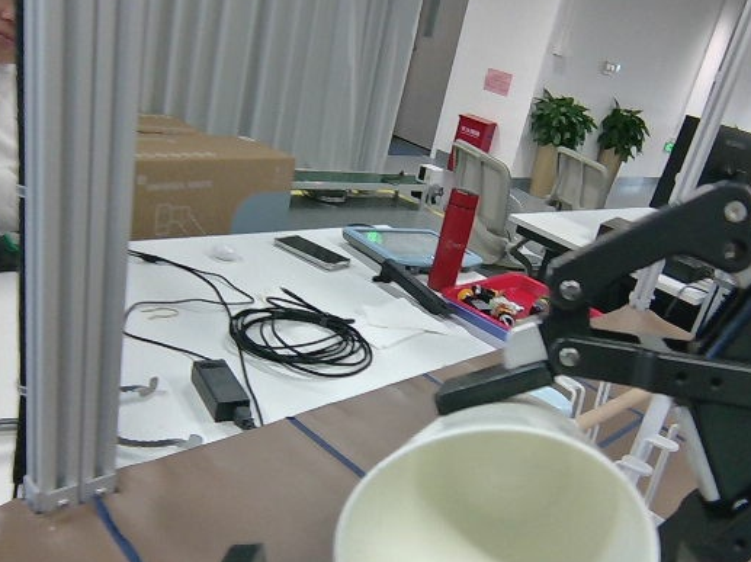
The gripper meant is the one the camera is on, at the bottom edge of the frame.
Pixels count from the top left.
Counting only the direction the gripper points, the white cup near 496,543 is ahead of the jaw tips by 5.8 cm.
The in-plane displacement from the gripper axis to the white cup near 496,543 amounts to 1.0 cm to the right and 2.4 cm down.
